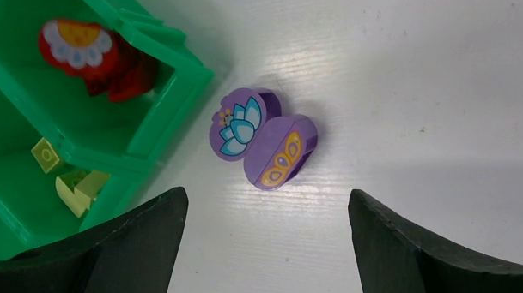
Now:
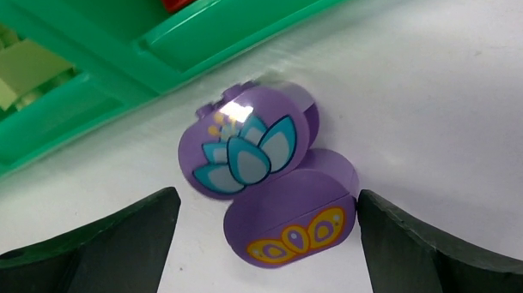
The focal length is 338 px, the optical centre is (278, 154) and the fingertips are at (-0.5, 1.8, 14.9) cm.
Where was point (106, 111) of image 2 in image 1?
[127, 190]
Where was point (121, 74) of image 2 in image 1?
[125, 169]
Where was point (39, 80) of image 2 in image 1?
[98, 187]
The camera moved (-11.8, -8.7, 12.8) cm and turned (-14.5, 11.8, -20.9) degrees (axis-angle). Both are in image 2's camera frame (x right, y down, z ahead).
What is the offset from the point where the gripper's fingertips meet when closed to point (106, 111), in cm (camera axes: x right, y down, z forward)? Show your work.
Match in image 1: (127, 190)
Lens distortion: small
With the camera's turn undone = (127, 190) rotated by (14.5, -11.8, 20.9) degrees = (42, 25)
Shift in y = 25 - 111 = -86 px
Pixels from centre = 25 - 154 = -129 px
Depth = (focal length * move down - pixels from centre * move ahead) / shift = (338 * (-8.7) - (-129) * 12.8) / (-86) = (-2940.6 - (-1651.2)) / (-86) = -1289.4 / (-86) = 15.0 cm
Right of the camera = (x - centre x) * depth / focal length = (106 - 278) * 15.0 / 338 = -7.6 cm
Down from the camera = (y - centre y) * depth / focal length = (111 - 154) * 15.0 / 338 = -1.9 cm
Offset = (right, down, depth) - fingertips = (-7.6, -1.9, 15.0) - (-0.5, 1.8, 14.9) = (-7.1, -3.7, 0.1) cm
Is that point where the fingertips would close? no
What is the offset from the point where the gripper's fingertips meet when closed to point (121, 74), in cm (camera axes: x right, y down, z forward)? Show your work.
Match in image 1: (125, 169)
Lens distortion: small
With the camera's turn undone = (125, 169) rotated by (14.5, -11.8, 20.9) degrees = (45, 0)
Shift in x = 45 - 121 = -76 px
Pixels from centre = 45 - 278 = -233 px
Depth = (focal length * move right - pixels from centre * move ahead) / shift = (338 * (-11.8) - (-233) * 12.8) / (-76) = (-3988.4 - (-2982.4)) / (-76) = -1006 / (-76) = 13.2 cm
Right of the camera = (x - centre x) * depth / focal length = (121 - 278) * 13.2 / 338 = -6.1 cm
Down from the camera = (y - centre y) * depth / focal length = (74 - 154) * 13.2 / 338 = -3.1 cm
Offset = (right, down, depth) - fingertips = (-6.1, -3.1, 13.2) - (-0.5, 1.8, 14.9) = (-5.6, -4.9, -1.7) cm
Is that point where the fingertips would close? no
